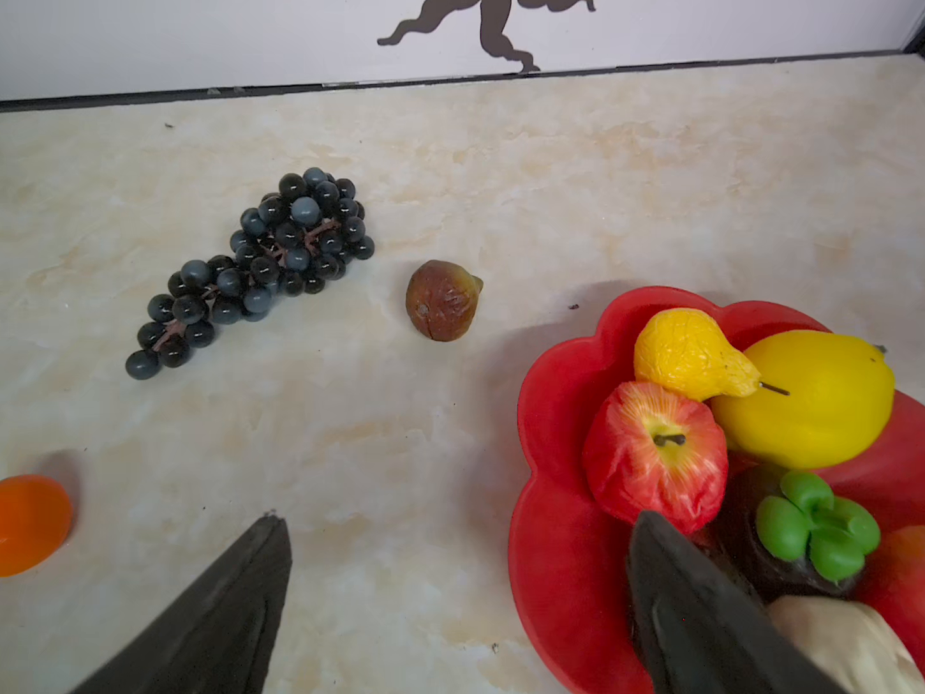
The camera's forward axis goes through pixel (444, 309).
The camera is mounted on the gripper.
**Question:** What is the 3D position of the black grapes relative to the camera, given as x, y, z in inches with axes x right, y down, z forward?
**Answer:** (-5.0, -0.7, 11.0)

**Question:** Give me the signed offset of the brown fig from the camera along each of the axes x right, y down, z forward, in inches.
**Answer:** (-0.3, 0.0, 10.9)

